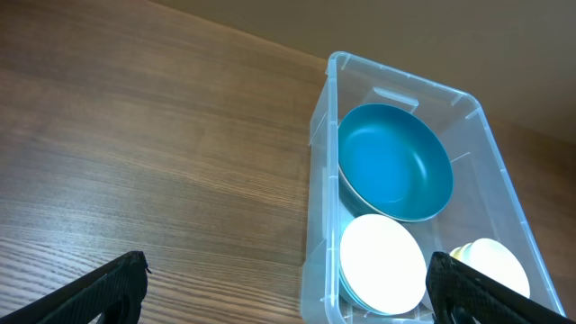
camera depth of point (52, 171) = 37 centimetres
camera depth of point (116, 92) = 45 centimetres
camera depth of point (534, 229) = 56 centimetres
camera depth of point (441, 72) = 65 centimetres
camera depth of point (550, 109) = 70 centimetres
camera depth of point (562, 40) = 56 centimetres
